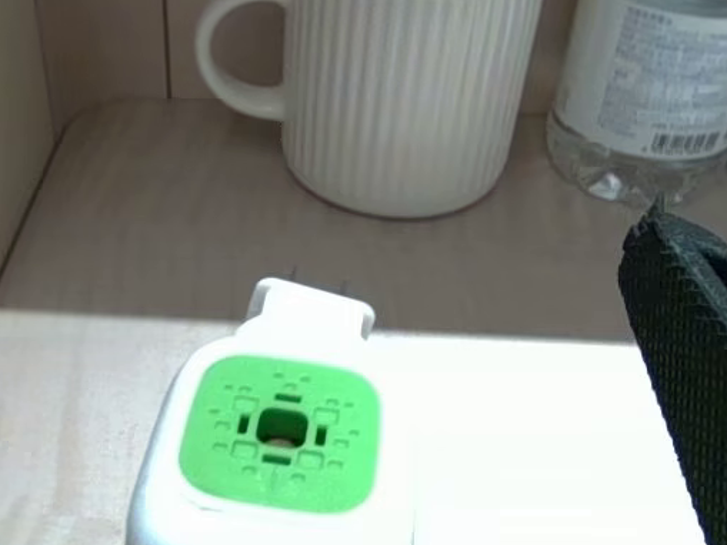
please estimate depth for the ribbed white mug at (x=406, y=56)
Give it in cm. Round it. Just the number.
33
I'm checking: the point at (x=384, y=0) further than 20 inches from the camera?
no
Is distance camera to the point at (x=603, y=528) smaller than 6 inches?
no
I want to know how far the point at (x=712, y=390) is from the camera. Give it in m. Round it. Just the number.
0.11
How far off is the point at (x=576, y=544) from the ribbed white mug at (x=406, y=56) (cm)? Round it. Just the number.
17
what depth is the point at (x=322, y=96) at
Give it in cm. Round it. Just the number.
35
